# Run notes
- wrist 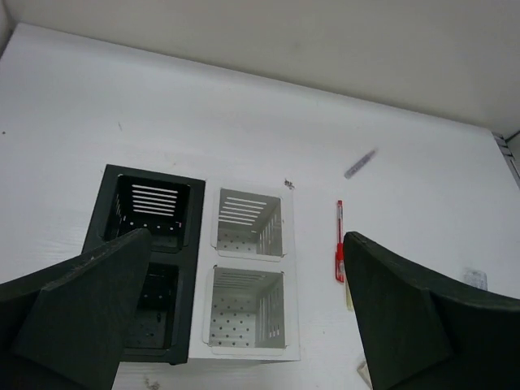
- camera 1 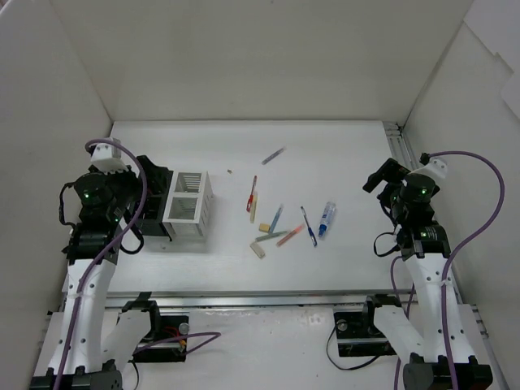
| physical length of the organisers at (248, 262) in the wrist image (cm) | 18.5 |
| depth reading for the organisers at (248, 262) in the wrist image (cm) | 33.3 |
